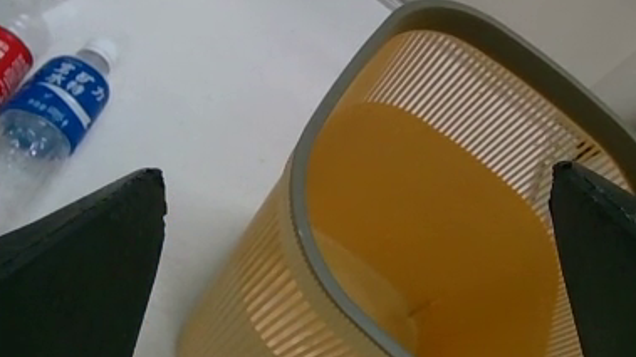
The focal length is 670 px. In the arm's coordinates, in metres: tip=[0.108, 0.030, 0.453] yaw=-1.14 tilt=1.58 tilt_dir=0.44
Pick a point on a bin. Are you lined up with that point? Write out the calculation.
Bin: at (380, 339)
Going straight down, the gripper lands: below the image
Gap right in the image ≈ 0.080 m
Gap up in the image ≈ 0.023 m
Image right, in the arm's axes = (cos(yaw), sin(yaw)) = (cos(-1.14), sin(-1.14)) = (0.418, -0.909)
Image up, in the arm's axes = (-sin(yaw), cos(yaw)) = (0.909, 0.418)
Move = gap right × image right + gap up × image up = 0.080 × (0.418, -0.909) + 0.023 × (0.909, 0.418) = (0.054, -0.063) m
New position = tip + move = (0.108, 0.030) + (0.054, -0.063) = (0.162, -0.033) m
Length of the move = √(0.054² + (-0.063)²) = 0.083 m
Lined up (within 0.02 m)? 0.083 ≥ 0.02, so no
